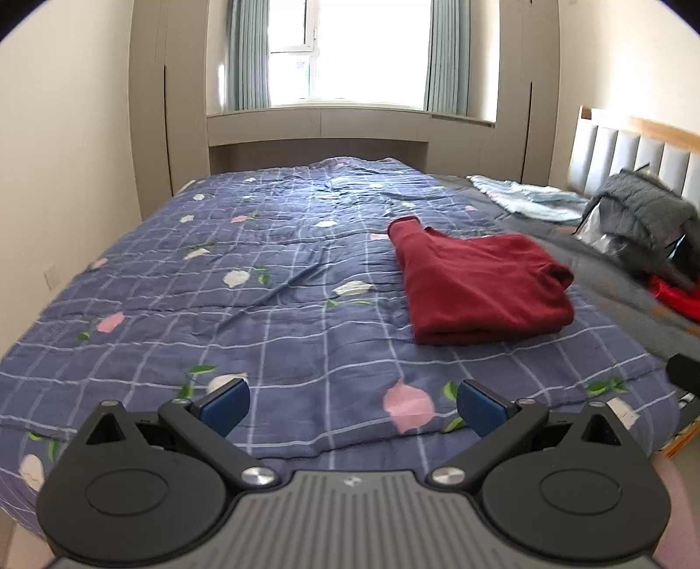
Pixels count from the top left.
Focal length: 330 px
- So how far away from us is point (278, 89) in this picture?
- Around 210.3 cm
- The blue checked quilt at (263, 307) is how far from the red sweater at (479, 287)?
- Around 28.6 cm
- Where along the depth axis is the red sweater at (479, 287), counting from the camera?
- Around 37.9 cm
